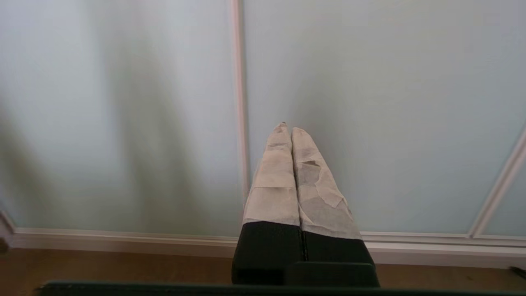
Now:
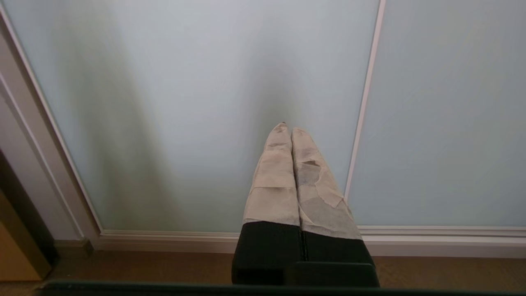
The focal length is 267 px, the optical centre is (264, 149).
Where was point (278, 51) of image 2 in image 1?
[165, 47]
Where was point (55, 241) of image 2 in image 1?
out of view
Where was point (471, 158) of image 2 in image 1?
[373, 154]
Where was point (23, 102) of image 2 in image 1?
out of view
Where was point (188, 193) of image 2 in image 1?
[107, 185]
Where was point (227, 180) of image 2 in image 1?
[141, 173]
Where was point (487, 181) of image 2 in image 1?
[393, 177]
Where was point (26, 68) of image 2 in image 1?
out of view
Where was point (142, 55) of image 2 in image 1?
[38, 50]
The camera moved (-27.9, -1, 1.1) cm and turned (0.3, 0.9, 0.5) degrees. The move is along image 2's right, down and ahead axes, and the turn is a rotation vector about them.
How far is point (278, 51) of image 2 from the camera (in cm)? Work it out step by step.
In image 1: (165, 47)
Lens distortion: small
Without the rotation = (165, 47) rotated by (-0.3, -0.9, -0.5) degrees = (160, 49)
Parallax in x = 160 - 278 = -118 px
Pixels from centre = 160 - 264 = -104 px
Depth = (focal length * move right - pixels from centre * move ahead) / parallax = (267 * (-27.9) - (-104) * 1.1) / (-118) = (-7449.3 - (-114.4)) / (-118) = -7334.9 / (-118) = 62.2 cm
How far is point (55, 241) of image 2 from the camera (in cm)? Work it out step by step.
In image 1: out of view, so can't triangulate
Depth ~ 93.7 cm
